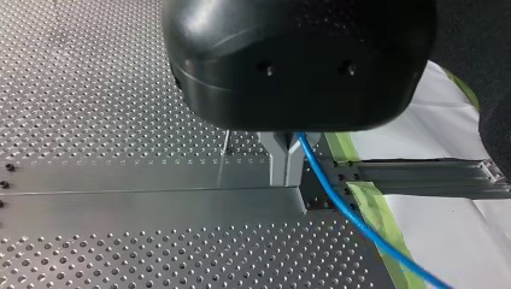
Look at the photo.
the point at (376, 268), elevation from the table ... 0 mm
